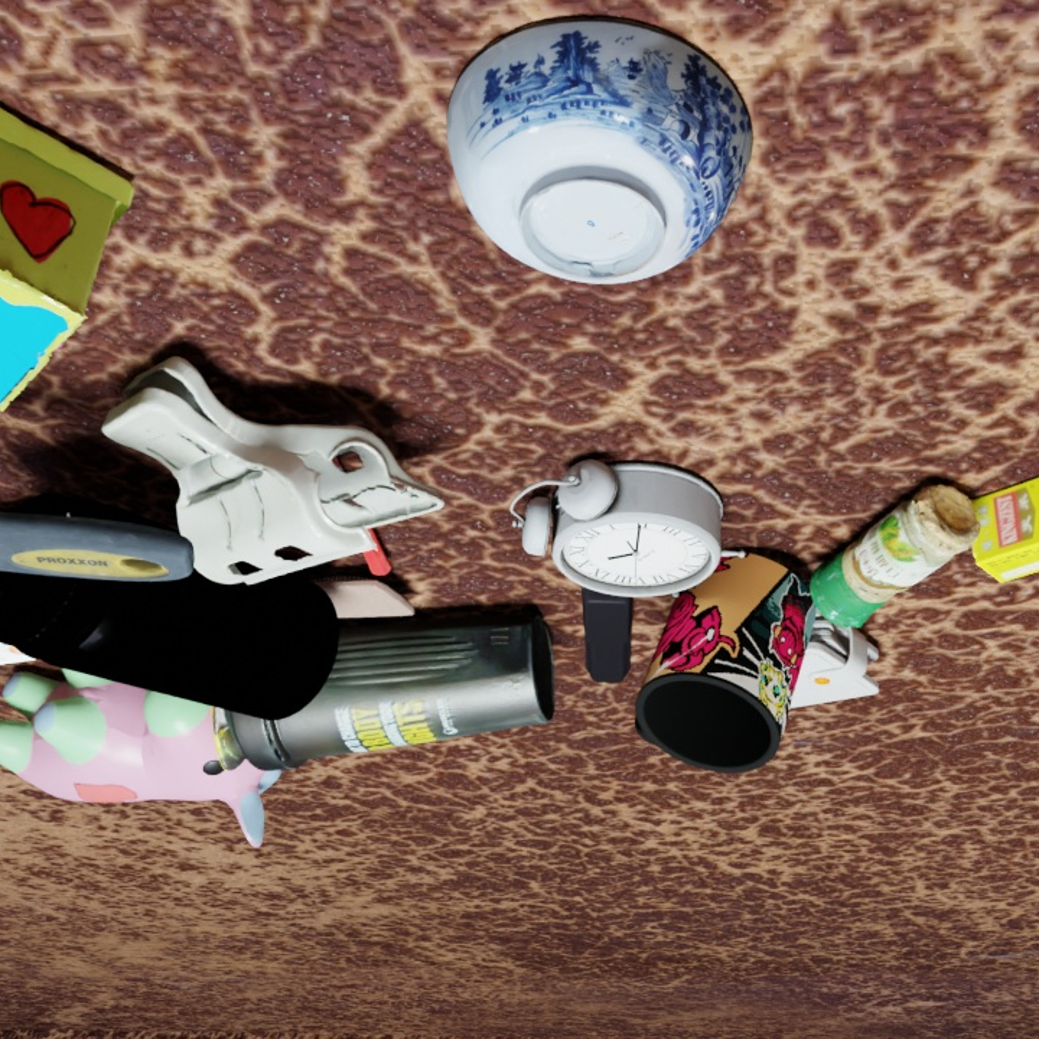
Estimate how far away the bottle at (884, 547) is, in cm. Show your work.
Edges: (816, 615), (973, 501)
Physical size across the line of sight ≈ 10.6 cm
Apparent size = √((973 - 816)² + (615 - 501)²) = 194 px
Focal length ≈ 1320 px
Depth = focal length × physical size / apparent size = 1320 × 10.6 / 194 = 72.1 cm
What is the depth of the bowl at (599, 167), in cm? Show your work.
Edges: (447, 146), (751, 146)
Physical size across the line of sight ≈ 11.0 cm
Apparent size = 751 - 447 = 304 px
Depth = focal length × physical size / apparent size = 1320 × 11.0 / 304 = 47.8 cm
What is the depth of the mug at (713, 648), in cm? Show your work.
Edges: (763, 555), (693, 766)
Physical size across the line of sight ≈ 12.9 cm
Apparent size = √((763 - 693)² + (766 - 555)²) = 222 px
Depth = focal length × physical size / apparent size = 1320 × 12.9 / 222 = 76.7 cm
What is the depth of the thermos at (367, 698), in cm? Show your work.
Edges: (223, 713), (551, 655)
Physical size across the line of sight ≈ 21.5 cm
Apparent size = √((551 - 223)² + (713 - 655)²) = 333 px
Depth = focal length × physical size / apparent size = 1320 × 21.5 / 333 = 85.2 cm
